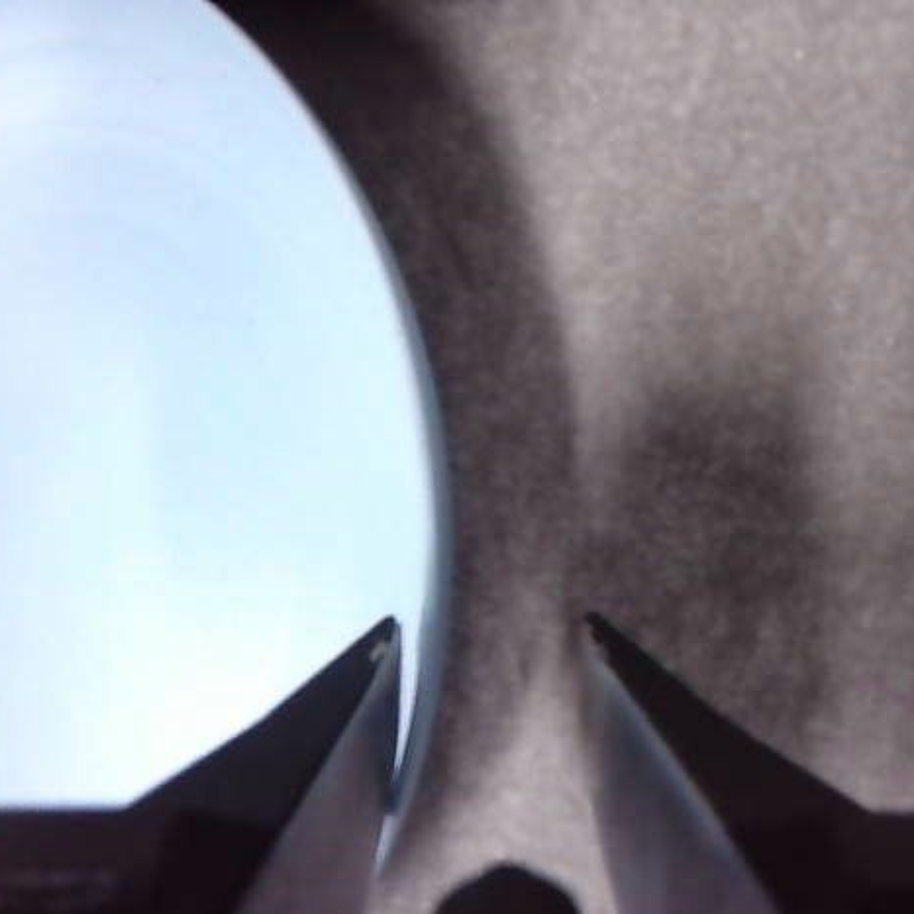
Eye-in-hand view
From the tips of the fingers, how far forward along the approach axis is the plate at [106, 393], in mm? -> 55 millimeters
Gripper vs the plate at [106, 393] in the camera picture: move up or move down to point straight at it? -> Up
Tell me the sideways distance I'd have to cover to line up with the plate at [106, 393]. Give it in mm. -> 77 millimeters left
